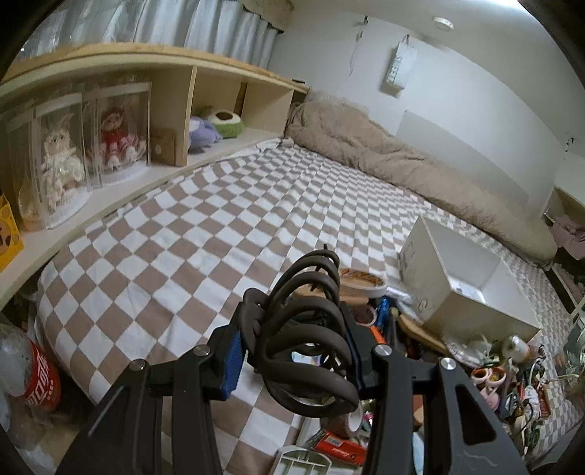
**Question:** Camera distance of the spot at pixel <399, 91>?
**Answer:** about 93.0 cm

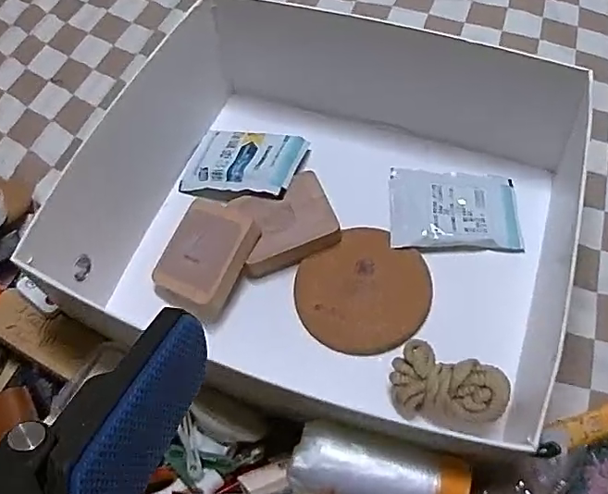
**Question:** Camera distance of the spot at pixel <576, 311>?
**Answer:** about 36.9 cm

